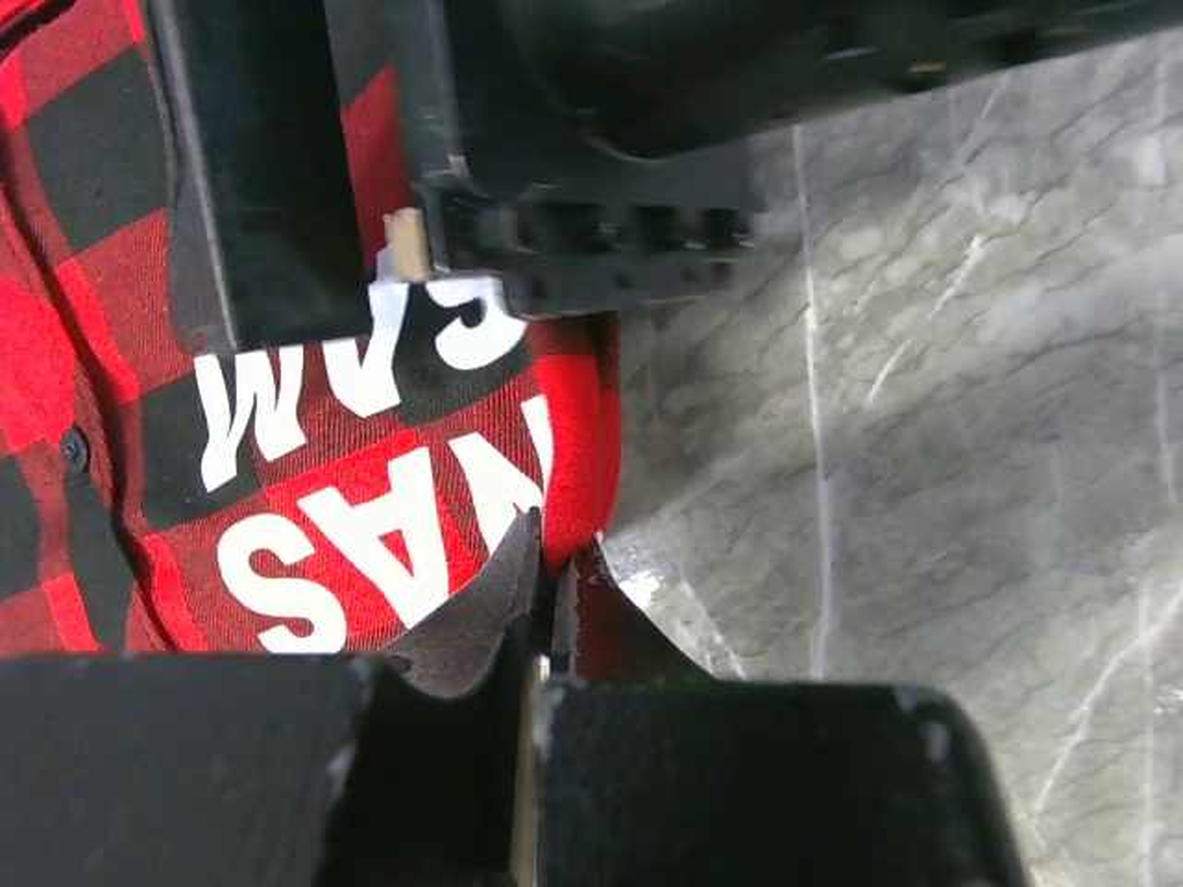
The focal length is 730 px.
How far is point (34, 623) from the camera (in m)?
0.217
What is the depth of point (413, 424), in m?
0.173
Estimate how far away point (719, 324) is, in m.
0.185
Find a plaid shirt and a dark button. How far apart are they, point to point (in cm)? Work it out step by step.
Plaid shirt: at (292, 499), depth ≈ 18.4 cm
Dark button: at (76, 451), depth ≈ 19.9 cm
Difference in the image plane ≈ 6.8 cm
Depth difference = 19.9 - 18.4 = 1.5 cm
Total distance = √(difference in the image plane² + depth difference²) = √(6.8² + 1.5²) = 7.0 cm
